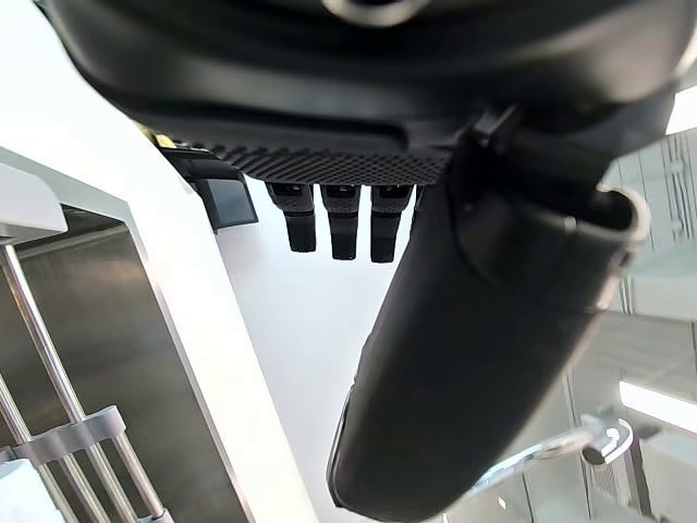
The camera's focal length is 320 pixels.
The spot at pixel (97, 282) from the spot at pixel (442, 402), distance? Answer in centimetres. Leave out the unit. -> 35.4
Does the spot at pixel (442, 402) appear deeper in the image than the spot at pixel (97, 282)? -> No.
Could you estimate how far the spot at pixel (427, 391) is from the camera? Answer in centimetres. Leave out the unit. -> 6.0
